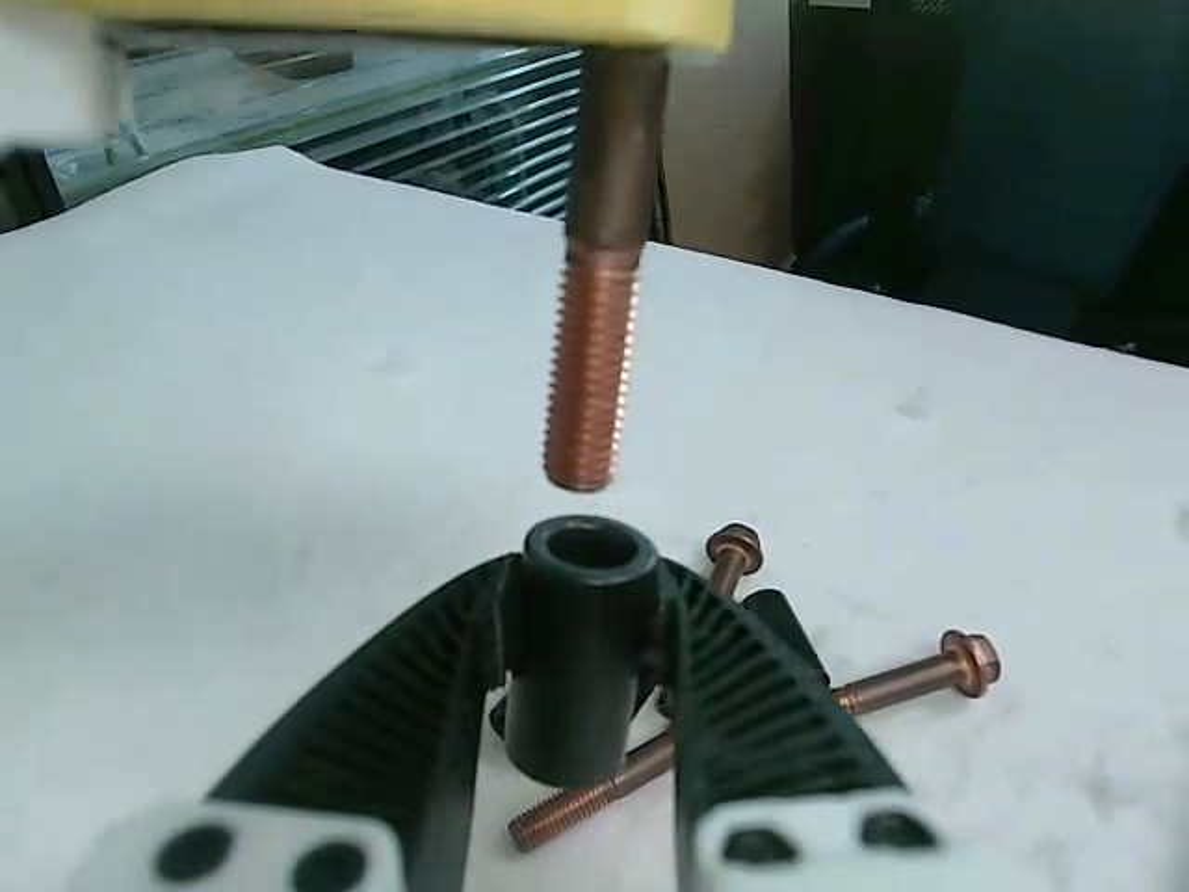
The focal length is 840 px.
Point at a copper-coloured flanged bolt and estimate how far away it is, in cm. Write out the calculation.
Position in the image: (968, 660)
Opposite edges: (862, 679), (998, 658)
Apparent size = √((998 - 862)² + (679 - 658)²) = 138 px
True size ≈ 3.9 cm
Distance from the camera = focal length · true size / apparent size = 840 · 3.9 / 138 = 23.7 cm
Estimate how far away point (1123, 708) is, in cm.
24.7
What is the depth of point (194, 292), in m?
0.50
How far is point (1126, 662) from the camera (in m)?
0.26
